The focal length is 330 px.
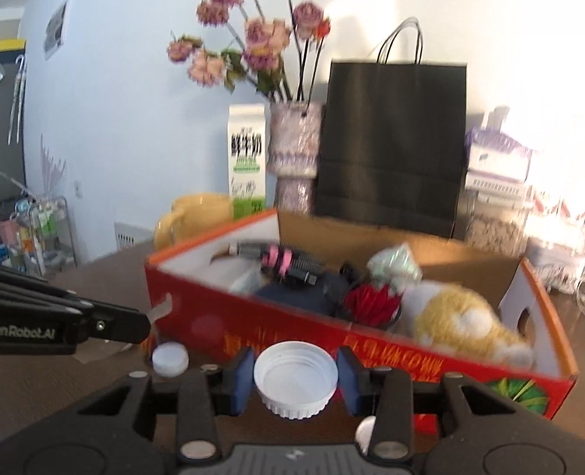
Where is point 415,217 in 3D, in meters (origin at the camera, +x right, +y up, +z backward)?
(0.206, 0.037, -0.528)

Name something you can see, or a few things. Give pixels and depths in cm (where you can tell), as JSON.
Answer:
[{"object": "red cardboard box", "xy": [295, 333]}, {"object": "plush toy", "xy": [463, 316], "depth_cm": 18.7}, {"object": "white jar lid", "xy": [295, 377], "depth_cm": 12.6}, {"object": "hair brush", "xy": [286, 263], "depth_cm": 28.2}, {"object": "small white cap", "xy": [170, 358], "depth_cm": 23.4}]

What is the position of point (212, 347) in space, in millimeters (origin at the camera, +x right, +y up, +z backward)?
(-64, -87, -245)

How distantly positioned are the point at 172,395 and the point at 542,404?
7.61 inches

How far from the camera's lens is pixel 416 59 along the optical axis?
21.53 inches

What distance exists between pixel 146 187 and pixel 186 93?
0.378 meters

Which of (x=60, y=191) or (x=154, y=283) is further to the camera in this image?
(x=60, y=191)

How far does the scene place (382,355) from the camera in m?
0.173

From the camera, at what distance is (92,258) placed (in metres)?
1.469

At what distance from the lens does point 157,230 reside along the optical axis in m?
0.416

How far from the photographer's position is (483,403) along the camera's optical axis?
0.221ft

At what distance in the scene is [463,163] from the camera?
463 mm

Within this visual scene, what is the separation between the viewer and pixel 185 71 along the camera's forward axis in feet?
2.847

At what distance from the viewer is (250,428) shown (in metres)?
0.183

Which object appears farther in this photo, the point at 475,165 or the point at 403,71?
the point at 403,71

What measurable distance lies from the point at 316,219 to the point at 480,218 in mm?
271

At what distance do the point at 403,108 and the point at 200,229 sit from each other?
0.382 meters

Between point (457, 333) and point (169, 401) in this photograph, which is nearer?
point (169, 401)
